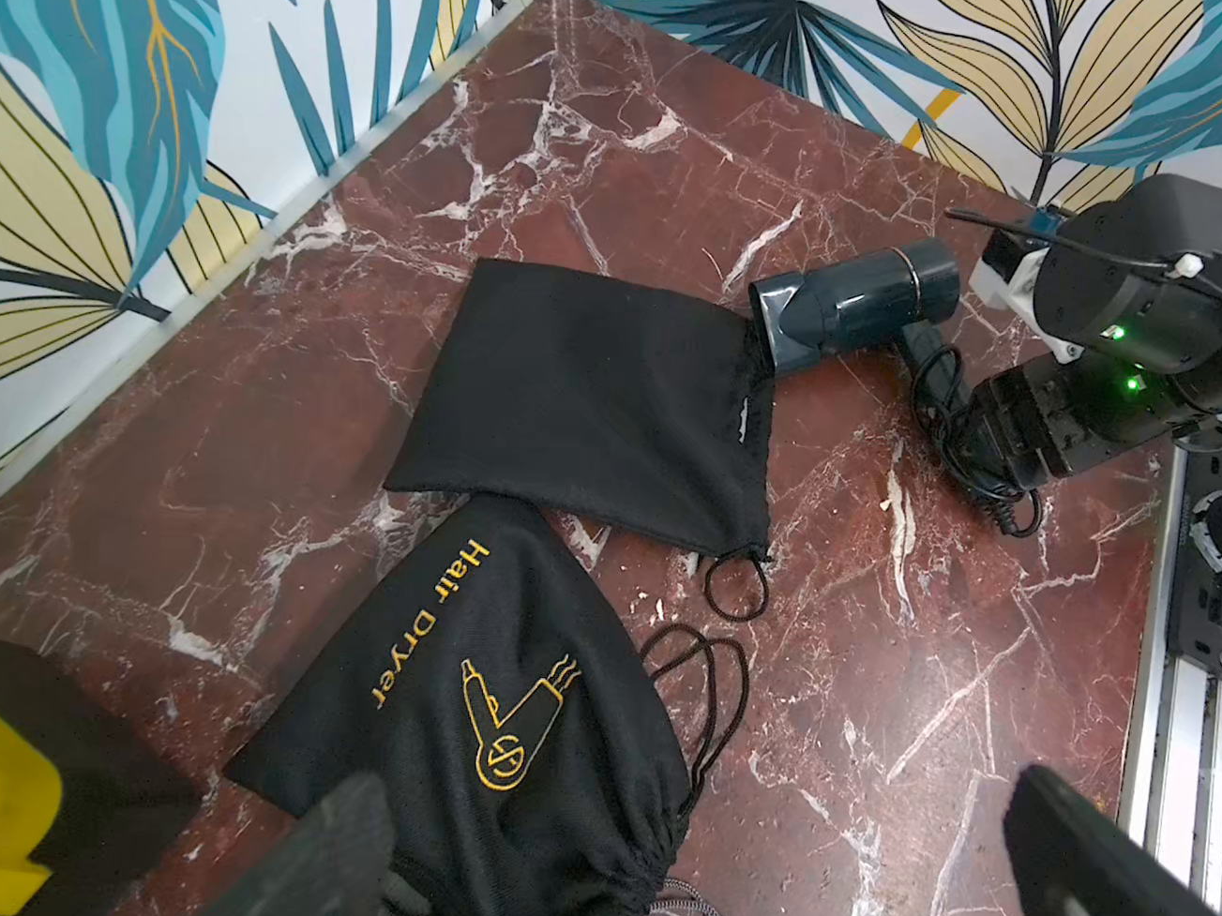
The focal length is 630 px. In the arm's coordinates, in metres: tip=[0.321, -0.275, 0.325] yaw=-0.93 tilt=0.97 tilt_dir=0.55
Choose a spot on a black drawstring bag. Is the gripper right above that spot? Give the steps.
Black drawstring bag: pixel (596, 406)
Spot straight below the gripper: (638, 799)
Offset right in the image ≈ -0.036 m
Offset up in the image ≈ 0.228 m
Image right, in the arm's axes = (cos(yaw), sin(yaw)) = (cos(-0.93), sin(-0.93)) = (0.598, -0.802)
Image up, in the arm's axes = (-sin(yaw), cos(yaw)) = (0.802, 0.598)
Move = offset right × image right + offset up × image up = -0.036 × (0.598, -0.802) + 0.228 × (0.802, 0.598) = (0.161, 0.165) m
Goal = tip + move = (0.321, -0.275) + (0.161, 0.165) = (0.482, -0.110) m
Length of the move = √(0.161² + 0.165²) = 0.231 m
Lined up (within 0.02 m)? 0.231 ≥ 0.02, so no
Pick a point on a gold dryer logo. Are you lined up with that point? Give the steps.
Gold dryer logo: pixel (515, 734)
Spot straight below the gripper: (638, 799)
Offset right in the image ≈ -0.063 m
Offset up in the image ≈ 0.029 m
Image right, in the arm's axes = (cos(yaw), sin(yaw)) = (cos(-0.93), sin(-0.93)) = (0.598, -0.802)
Image up, in the arm's axes = (-sin(yaw), cos(yaw)) = (0.802, 0.598)
Move = offset right × image right + offset up × image up = -0.063 × (0.598, -0.802) + 0.029 × (0.802, 0.598) = (-0.014, 0.068) m
Goal = tip + move = (0.321, -0.275) + (-0.014, 0.068) = (0.307, -0.207) m
Length of the move = √((-0.014)² + 0.068²) = 0.069 m
Lined up (within 0.02 m)? 0.069 ≥ 0.02, so no
